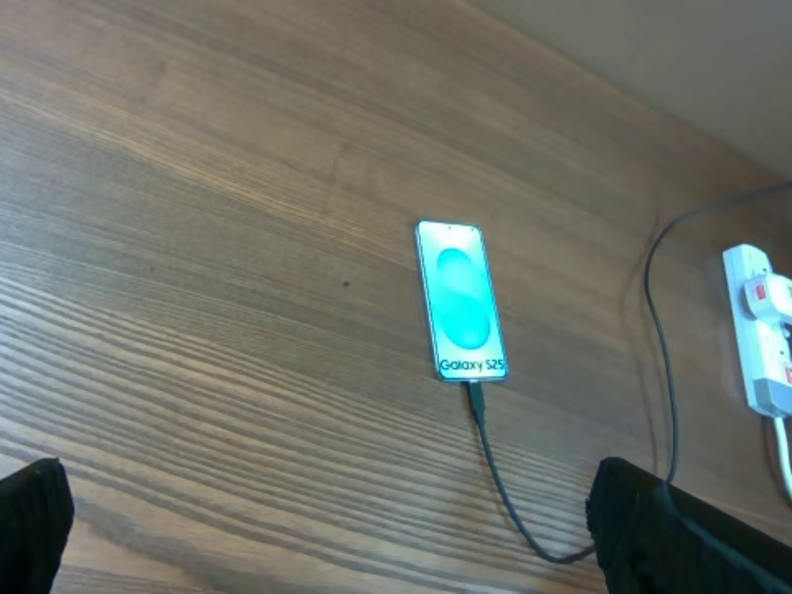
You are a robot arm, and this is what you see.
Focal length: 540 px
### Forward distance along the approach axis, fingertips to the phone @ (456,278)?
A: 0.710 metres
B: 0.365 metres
B

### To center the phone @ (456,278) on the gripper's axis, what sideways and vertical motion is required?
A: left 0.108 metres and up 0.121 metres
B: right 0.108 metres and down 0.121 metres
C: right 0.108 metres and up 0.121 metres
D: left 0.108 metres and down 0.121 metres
B

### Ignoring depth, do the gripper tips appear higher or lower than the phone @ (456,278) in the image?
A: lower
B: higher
A

